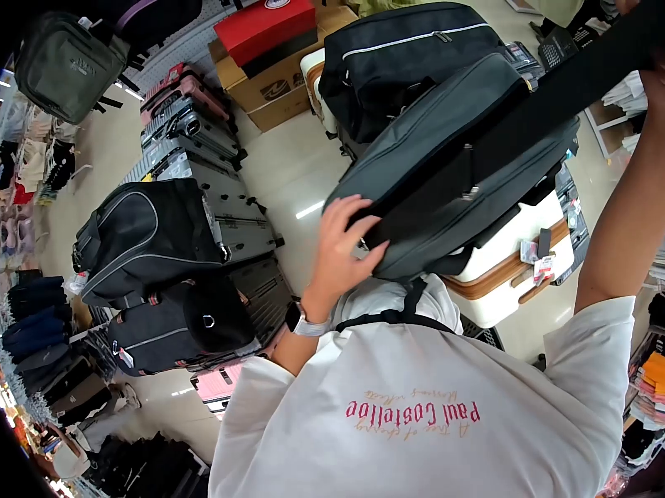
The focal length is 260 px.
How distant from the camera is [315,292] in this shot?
14.20 inches

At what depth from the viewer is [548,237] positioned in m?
0.58

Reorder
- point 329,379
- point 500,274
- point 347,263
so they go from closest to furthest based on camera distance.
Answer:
point 329,379 < point 347,263 < point 500,274

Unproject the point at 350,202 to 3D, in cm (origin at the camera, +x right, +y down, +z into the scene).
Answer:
(2.5, -6.5, 35.8)

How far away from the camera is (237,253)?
32.64 inches

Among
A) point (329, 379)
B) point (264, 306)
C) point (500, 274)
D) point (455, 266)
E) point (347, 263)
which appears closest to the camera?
point (329, 379)

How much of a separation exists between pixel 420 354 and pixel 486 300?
48.8cm

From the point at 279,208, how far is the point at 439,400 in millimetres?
1214

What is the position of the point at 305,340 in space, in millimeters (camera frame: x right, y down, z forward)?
(-44, 143, 384)

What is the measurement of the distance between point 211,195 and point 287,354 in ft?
2.21

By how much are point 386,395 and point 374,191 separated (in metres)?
0.27

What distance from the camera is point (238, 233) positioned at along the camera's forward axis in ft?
2.88

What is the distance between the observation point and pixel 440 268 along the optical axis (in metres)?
0.38

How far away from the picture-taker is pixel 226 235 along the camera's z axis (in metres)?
0.79

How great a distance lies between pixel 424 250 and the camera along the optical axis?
351mm

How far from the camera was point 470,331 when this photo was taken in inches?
36.56

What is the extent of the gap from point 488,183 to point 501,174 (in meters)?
0.02

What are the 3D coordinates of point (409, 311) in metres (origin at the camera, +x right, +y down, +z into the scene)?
(0.122, 0.101, 0.391)

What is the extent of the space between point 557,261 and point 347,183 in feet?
2.46

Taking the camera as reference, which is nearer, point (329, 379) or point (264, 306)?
point (329, 379)

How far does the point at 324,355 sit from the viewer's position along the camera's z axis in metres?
0.34

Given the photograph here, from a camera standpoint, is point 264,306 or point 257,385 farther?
point 264,306

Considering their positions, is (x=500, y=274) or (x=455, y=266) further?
(x=500, y=274)
